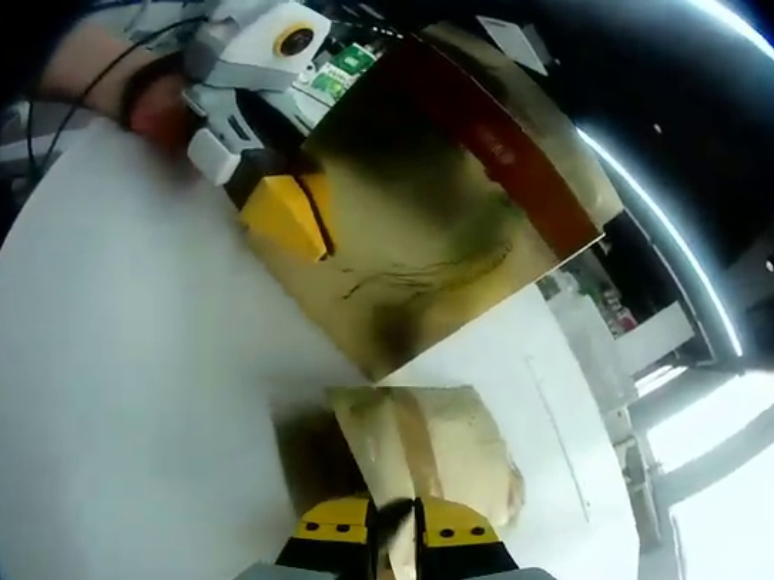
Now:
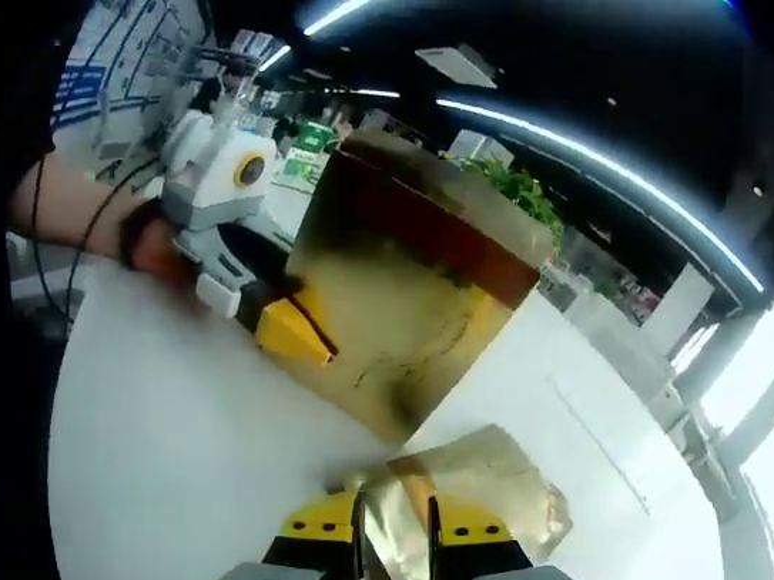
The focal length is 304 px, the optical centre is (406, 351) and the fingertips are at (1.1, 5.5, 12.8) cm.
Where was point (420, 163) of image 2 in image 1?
[507, 74]
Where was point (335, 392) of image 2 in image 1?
[317, 301]
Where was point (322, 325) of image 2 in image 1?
[327, 218]
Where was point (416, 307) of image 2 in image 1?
[450, 224]
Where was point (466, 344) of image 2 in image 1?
[495, 281]
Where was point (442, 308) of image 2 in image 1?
[481, 232]
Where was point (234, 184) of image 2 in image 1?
[272, 50]
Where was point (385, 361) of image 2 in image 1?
[393, 275]
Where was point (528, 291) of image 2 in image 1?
[580, 247]
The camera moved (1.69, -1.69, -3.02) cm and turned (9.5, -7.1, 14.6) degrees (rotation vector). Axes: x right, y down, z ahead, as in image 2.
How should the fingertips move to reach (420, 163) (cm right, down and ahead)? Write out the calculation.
In image 1: (507, 74)
Lens distortion: too large to triangulate
Estimated depth ≈ 12.5 cm
Right of the camera ≈ 0.7 cm
Down from the camera ≈ -9.0 cm
From the fingertips = (right, down, depth) − fingertips = (0.7, -9.0, 12.5) − (1.1, 5.5, 12.8) = (-0.4, -14.5, -0.3) cm
Between the fingers? no
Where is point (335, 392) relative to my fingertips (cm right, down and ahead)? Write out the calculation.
In image 1: (317, 301)
Lens distortion: small
Without the rotation = (317, 301) rotated by (-9.5, 7.1, -14.6) degrees = (354, 370)
Disparity in y = 370 − 392 = -22 px
Pixels from centre = 370 − 351 = 19 px
Depth = (focal length × move down − pixels from centre × move ahead) ÷ disparity = (304 × (-1.69) − 19 × (-3.02)) ÷ (-22) = (-513.76 − (-57.38)) ÷ (-22) = -456.38 ÷ (-22) = 20.7 cm
Right of the camera ≈ -5.0 cm
Down from the camera ≈ 2.9 cm
From the fingertips = (right, down, depth) − fingertips = (-5.0, 2.9, 20.7) − (1.1, 5.5, 12.8) = (-6.1, -2.6, 7.9) cm
Between the fingers? no
